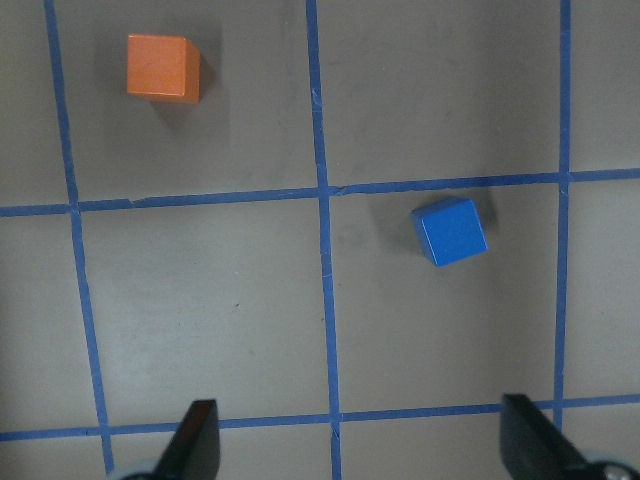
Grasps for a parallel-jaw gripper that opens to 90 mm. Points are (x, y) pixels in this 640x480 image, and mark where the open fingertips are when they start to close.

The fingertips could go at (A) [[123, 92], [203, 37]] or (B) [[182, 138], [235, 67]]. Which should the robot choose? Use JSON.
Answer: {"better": "A", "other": "slips"}

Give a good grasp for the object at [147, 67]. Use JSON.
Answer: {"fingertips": [[143, 33], [192, 112]]}

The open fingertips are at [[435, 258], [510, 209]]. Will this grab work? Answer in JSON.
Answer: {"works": false, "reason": "finger_hits_object"}

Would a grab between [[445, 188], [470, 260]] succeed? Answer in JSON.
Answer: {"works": true}

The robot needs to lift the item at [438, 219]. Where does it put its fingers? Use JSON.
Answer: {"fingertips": [[409, 241], [481, 217]]}

